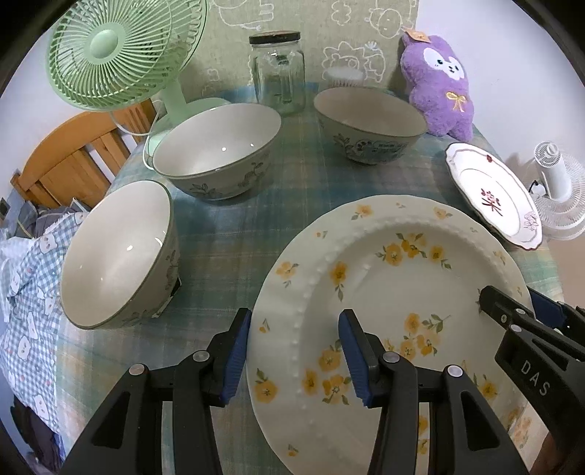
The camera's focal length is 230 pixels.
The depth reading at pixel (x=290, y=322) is 4.2 inches.
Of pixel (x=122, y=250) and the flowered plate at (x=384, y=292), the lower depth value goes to the flowered plate at (x=384, y=292).
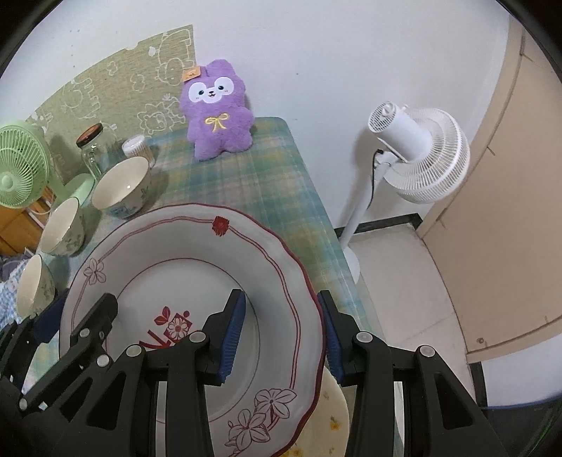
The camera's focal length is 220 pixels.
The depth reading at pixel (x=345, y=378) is 2.5 inches.
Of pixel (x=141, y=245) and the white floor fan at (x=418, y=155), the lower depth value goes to pixel (x=141, y=245).
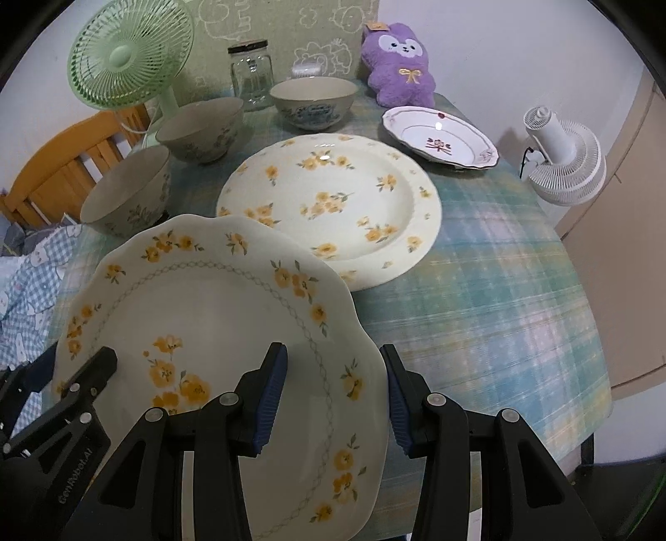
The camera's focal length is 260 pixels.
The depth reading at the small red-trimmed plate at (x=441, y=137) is 12.9 inches.
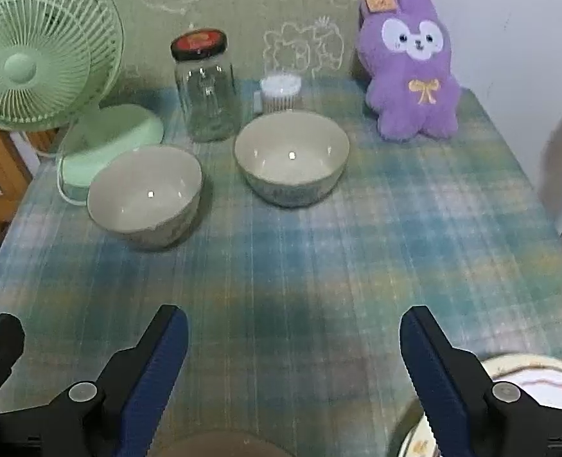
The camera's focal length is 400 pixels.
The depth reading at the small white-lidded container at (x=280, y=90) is 18.9 inches.
